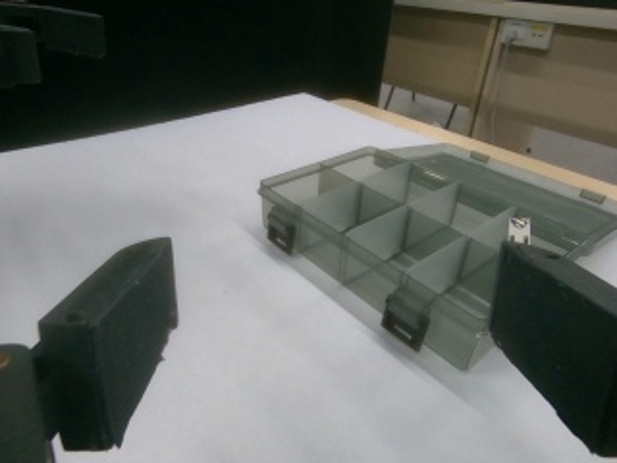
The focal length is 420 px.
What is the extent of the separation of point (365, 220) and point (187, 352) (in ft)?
0.57

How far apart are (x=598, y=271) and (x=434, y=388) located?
0.18 meters

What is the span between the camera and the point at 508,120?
5.617ft

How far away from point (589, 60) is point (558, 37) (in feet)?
0.43

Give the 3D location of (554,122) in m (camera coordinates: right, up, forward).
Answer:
(0.919, 0.409, 1.591)

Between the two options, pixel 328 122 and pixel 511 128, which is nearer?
pixel 328 122

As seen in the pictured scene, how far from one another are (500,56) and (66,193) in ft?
5.61

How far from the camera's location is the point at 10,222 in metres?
0.34

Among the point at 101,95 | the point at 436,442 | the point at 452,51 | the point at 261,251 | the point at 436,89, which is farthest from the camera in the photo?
the point at 436,89

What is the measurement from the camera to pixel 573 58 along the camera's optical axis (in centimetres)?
146.7

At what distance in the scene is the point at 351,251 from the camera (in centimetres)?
26.1

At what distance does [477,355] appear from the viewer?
0.23 m

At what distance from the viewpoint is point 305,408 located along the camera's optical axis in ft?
0.69

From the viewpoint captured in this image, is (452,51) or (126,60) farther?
(452,51)

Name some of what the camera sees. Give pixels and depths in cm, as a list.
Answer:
- box [425,232]: 29.6 cm

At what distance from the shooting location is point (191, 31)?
1.01m

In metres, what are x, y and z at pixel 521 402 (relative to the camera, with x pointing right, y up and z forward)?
(0.109, -0.088, 0.218)

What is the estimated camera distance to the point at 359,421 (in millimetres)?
204
